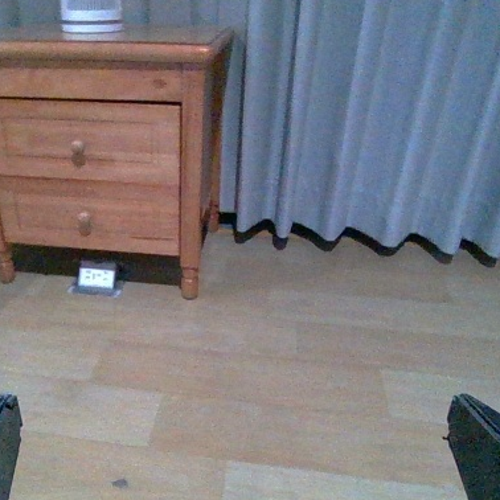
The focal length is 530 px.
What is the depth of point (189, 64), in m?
0.850
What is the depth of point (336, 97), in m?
1.083
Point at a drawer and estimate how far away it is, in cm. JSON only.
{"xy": [39, 138], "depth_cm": 94.5}
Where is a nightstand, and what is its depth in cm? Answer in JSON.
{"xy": [95, 127], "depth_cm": 92.0}
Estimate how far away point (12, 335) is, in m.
1.027
